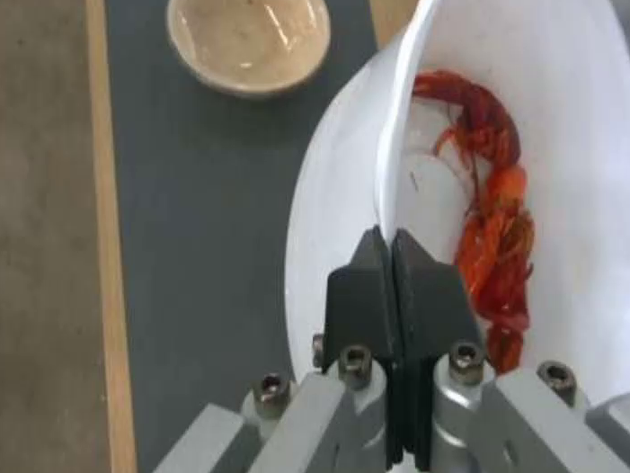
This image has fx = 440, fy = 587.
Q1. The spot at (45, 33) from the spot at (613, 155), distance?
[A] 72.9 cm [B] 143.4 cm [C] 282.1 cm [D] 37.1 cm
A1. [B] 143.4 cm

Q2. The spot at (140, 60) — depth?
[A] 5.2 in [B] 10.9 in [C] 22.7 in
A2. [C] 22.7 in

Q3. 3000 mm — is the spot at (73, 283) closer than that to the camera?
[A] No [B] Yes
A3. [B] Yes

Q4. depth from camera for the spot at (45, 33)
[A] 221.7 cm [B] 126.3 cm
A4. [B] 126.3 cm

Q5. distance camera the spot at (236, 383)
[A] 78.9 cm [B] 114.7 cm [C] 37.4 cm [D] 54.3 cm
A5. [D] 54.3 cm

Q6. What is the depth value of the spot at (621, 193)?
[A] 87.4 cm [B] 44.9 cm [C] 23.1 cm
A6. [C] 23.1 cm

